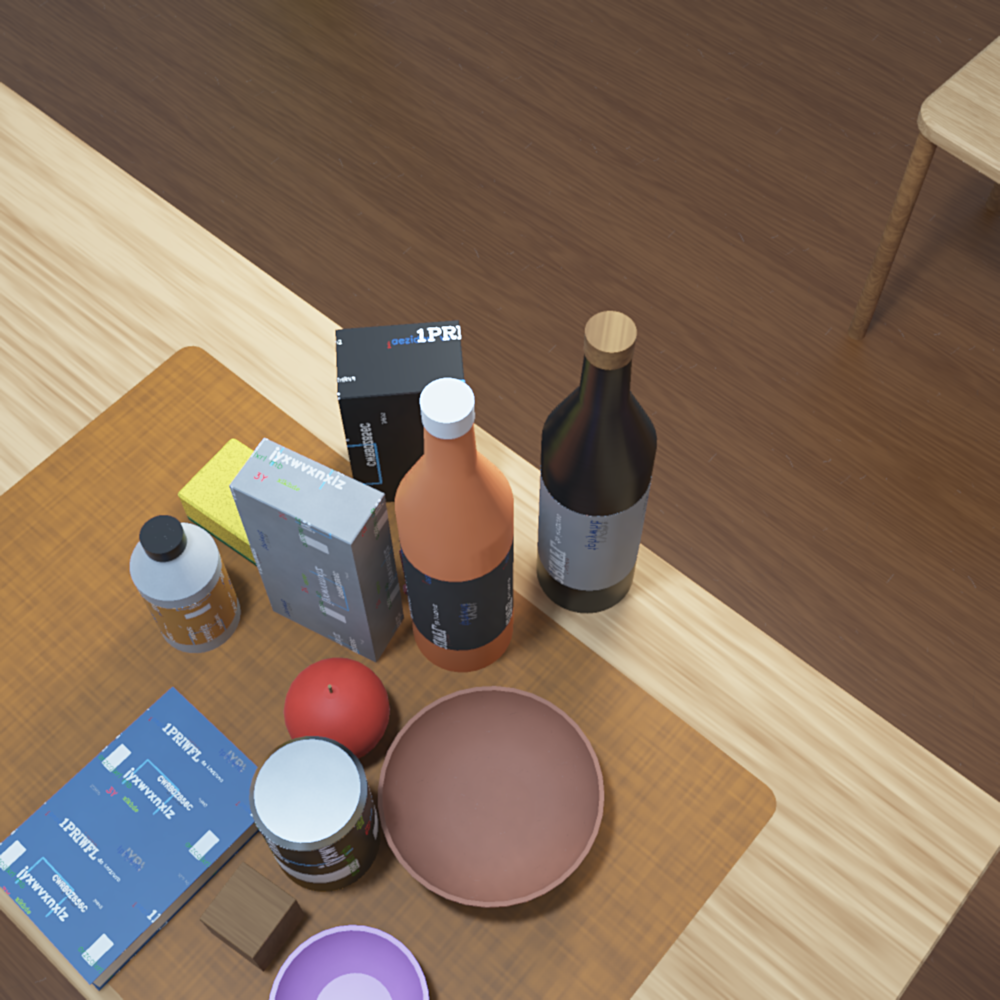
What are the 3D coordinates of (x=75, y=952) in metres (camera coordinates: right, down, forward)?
(-0.277, 0.295, 0.865)

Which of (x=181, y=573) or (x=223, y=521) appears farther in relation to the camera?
(x=223, y=521)

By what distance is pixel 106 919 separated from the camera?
2.874 feet

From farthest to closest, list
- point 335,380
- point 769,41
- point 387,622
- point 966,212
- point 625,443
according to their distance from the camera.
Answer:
point 769,41, point 966,212, point 335,380, point 387,622, point 625,443

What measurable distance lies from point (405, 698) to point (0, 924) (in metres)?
0.956

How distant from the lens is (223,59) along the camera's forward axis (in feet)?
7.987

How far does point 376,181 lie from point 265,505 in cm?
153.6

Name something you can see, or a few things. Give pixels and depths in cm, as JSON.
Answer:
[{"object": "box", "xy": [321, 548], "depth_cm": 86.0}]

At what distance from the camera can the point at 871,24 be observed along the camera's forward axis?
247.1 cm

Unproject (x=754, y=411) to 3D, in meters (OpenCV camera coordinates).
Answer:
(0.390, -0.136, 2.036)

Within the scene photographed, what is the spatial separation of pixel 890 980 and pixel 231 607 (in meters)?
0.526

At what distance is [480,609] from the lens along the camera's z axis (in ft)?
2.956

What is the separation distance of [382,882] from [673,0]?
204.3 centimetres

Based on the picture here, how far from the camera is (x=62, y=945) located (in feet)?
2.847

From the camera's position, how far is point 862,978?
876mm

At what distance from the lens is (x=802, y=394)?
6.731ft

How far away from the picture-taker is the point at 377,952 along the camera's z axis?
87.1 cm

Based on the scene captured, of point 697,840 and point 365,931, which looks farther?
point 697,840
